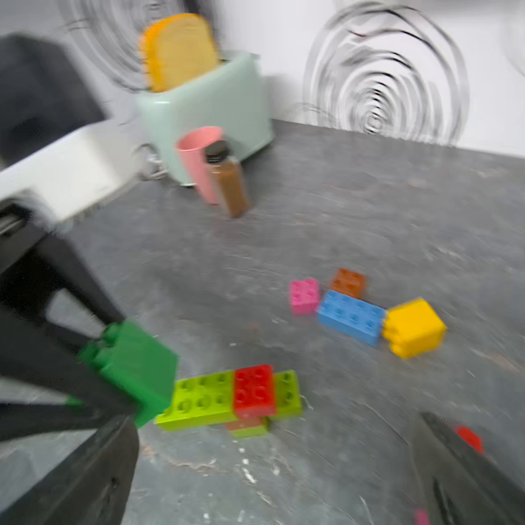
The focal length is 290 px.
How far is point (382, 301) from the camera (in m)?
0.324
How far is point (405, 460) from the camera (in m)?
0.227
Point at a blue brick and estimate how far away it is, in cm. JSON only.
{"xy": [344, 312], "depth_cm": 29.9}
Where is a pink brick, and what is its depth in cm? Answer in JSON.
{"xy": [302, 288], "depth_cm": 33.6}
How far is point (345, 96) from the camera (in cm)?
58.2
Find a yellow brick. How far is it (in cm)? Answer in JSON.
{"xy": [414, 327], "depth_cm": 26.3}
